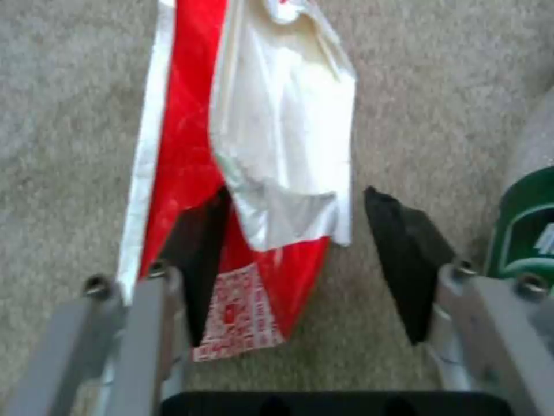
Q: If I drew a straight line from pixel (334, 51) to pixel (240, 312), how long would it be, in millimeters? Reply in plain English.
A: Straight-line distance, pixel (334, 51) to pixel (240, 312): 100 mm.
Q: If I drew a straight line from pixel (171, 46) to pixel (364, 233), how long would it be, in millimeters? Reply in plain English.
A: Straight-line distance, pixel (171, 46) to pixel (364, 233): 115 mm.
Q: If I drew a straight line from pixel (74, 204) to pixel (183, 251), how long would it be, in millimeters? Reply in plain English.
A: Straight-line distance, pixel (74, 204) to pixel (183, 251): 74 mm.
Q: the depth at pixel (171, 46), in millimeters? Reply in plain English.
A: The z-distance from the camera to pixel (171, 46) is 132 mm.
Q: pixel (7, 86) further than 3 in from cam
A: Yes
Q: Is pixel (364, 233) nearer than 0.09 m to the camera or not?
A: No
